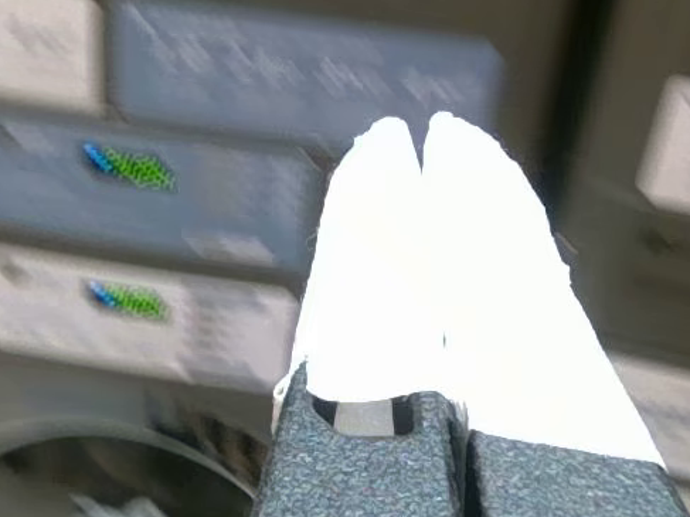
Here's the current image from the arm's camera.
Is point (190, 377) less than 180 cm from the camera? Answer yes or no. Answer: yes
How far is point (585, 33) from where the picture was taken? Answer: I'd estimate 68.5 cm.
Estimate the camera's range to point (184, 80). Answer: Point (184, 80) sits about 69.6 cm away.
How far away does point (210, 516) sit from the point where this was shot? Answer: Depth: 98.6 cm.
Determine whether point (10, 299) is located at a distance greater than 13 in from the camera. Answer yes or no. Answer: yes
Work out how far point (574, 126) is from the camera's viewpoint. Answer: It's about 71.5 cm away.
